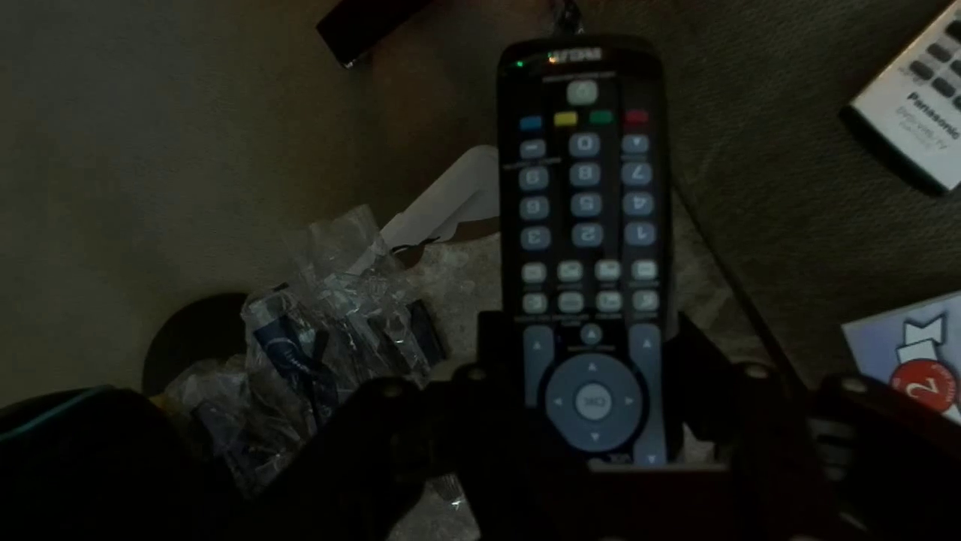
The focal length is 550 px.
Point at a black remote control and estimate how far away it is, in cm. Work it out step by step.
Position in the image: (582, 119)
Opposite edges: (502, 254), (670, 249)
Apparent span = sqrt((670 - 502)^2 + (254 - 249)^2) = 168 px
Real span: about 4.5 cm
Depth = focal length * real span / apparent span = 550 * 4.5 / 168 = 14.7 cm
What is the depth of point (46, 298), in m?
1.08
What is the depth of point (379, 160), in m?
0.98
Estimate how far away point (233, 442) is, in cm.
37.2
